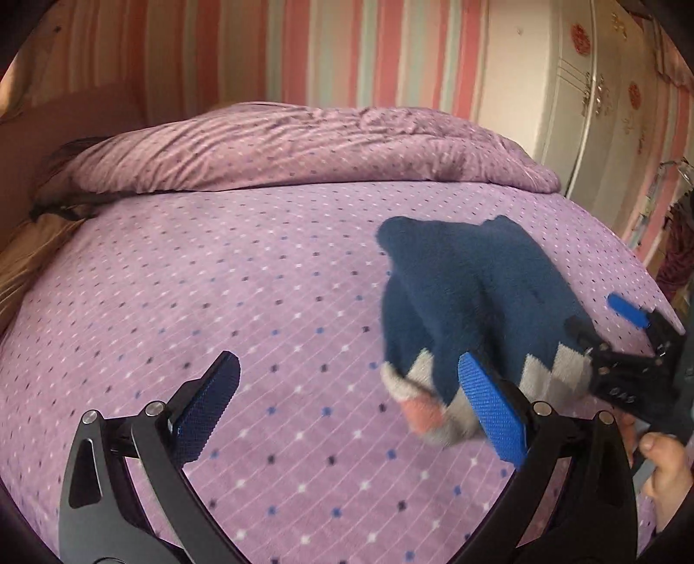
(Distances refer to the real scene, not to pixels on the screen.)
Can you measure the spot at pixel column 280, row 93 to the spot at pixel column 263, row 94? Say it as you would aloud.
ten centimetres
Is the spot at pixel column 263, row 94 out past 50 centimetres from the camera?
yes
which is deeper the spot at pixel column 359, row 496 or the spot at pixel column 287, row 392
the spot at pixel column 287, row 392
